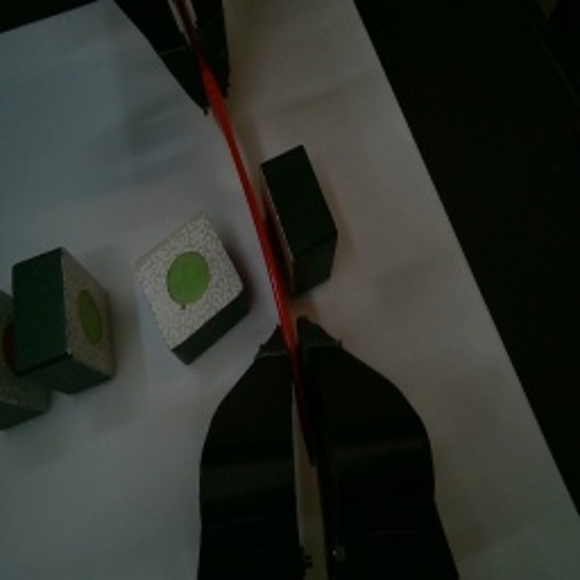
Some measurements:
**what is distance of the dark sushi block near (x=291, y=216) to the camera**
About 12.9 centimeters

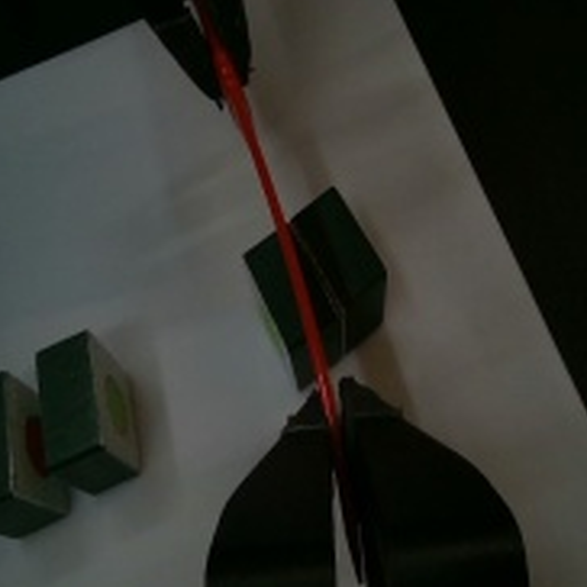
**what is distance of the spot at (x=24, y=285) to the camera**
About 24.1 centimeters

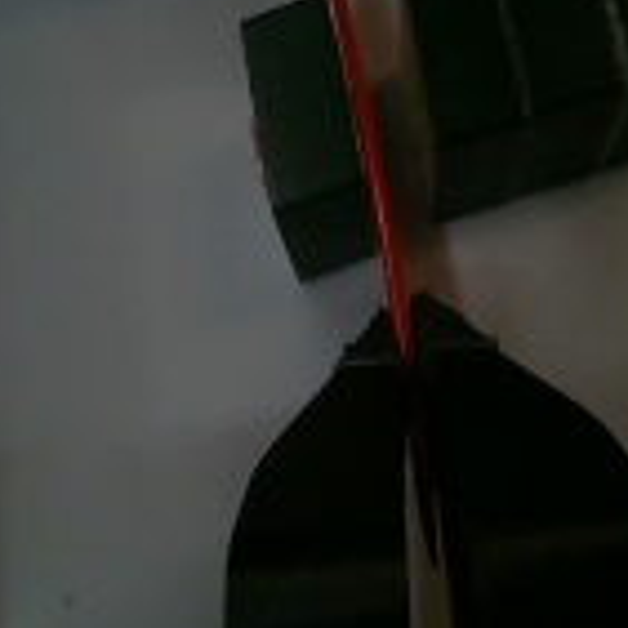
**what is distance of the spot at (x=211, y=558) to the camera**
About 16.0 centimeters

